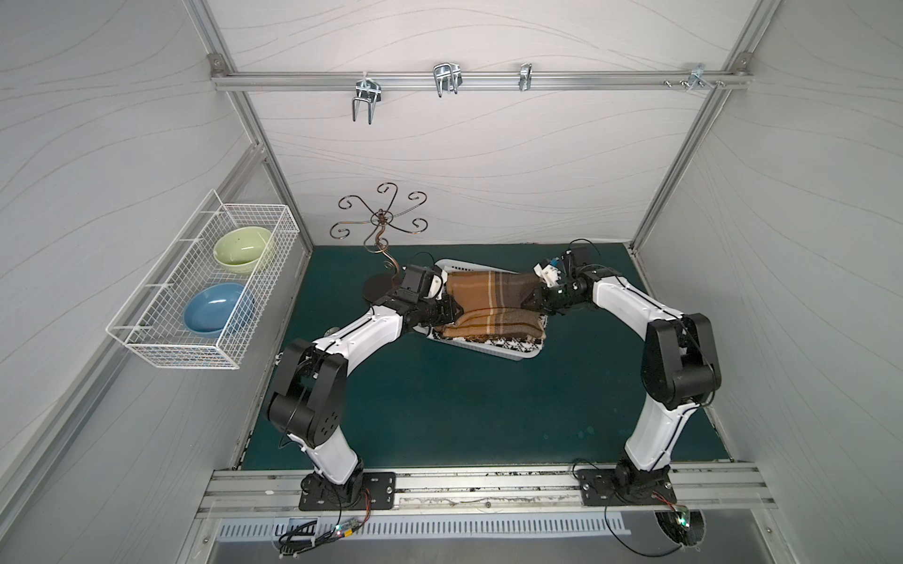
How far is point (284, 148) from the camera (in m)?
0.967
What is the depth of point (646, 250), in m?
1.227
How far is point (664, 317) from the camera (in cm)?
54.2
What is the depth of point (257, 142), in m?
0.923
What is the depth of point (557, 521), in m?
0.717
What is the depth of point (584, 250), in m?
0.797
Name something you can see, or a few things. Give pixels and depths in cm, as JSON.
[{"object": "double metal hook", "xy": [368, 90], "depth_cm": 79.2}, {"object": "green ceramic bowl", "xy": [237, 250], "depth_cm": 74.9}, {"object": "white vent strip", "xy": [373, 526], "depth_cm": 71.3}, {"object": "small metal hook", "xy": [525, 82], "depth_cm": 78.9}, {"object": "right metal hook", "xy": [699, 78], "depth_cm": 77.4}, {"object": "aluminium top rail", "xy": [733, 80], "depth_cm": 79.6}]
